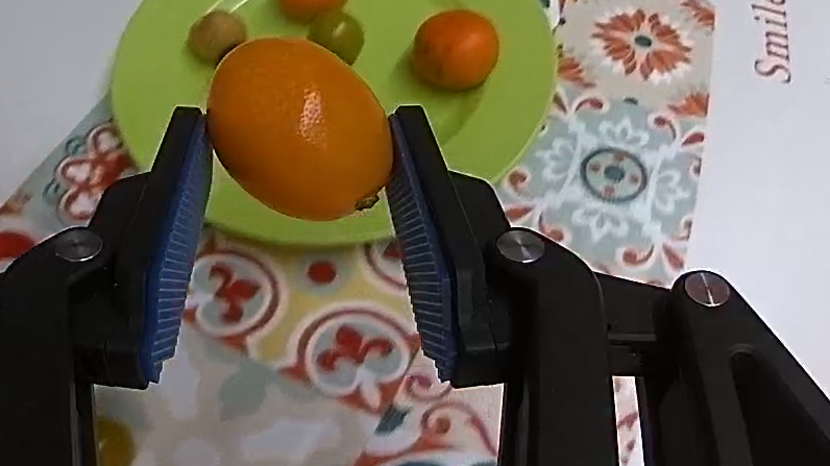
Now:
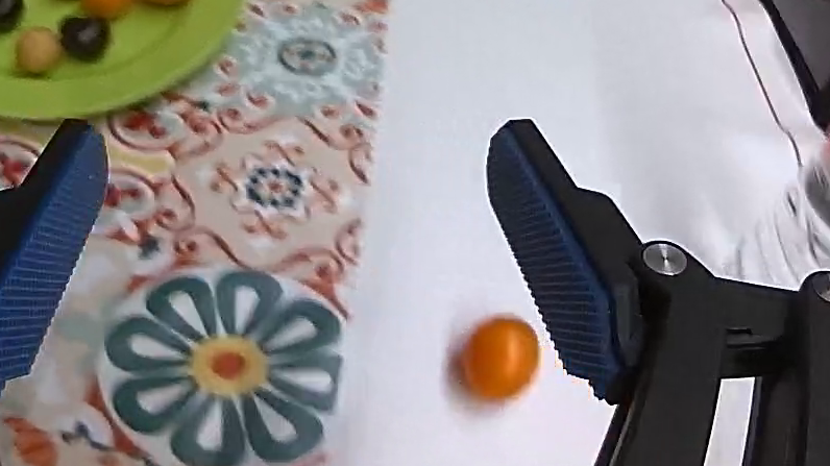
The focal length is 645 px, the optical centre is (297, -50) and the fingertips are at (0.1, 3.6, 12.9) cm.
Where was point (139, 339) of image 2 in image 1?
out of view
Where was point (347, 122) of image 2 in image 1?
[650, 273]
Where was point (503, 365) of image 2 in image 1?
out of view
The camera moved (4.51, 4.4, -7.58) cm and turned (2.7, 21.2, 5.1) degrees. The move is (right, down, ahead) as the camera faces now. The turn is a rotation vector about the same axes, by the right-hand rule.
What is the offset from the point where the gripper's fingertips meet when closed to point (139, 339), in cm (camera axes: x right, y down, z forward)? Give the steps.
Match in image 1: out of view, so can't triangulate
Estimated depth ≈ 21.3 cm
Right of the camera ≈ -6.2 cm
Down from the camera ≈ 15.2 cm
From the fingertips = (right, down, depth) - fingertips = (-6.2, 15.2, 21.3) - (0.1, 3.6, 12.9) = (-6.3, 11.6, 8.4) cm
Between the fingers? no
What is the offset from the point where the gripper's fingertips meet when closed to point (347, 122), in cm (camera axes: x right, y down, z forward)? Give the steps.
Match in image 1: (650, 273)
Lens distortion: too large to triangulate
Estimated depth ≈ 31.5 cm
Right of the camera ≈ 2.5 cm
Down from the camera ≈ 8.6 cm
From the fingertips = (right, down, depth) - fingertips = (2.5, 8.6, 31.5) - (0.1, 3.6, 12.9) = (2.4, 5.0, 18.6) cm
Between the fingers? no
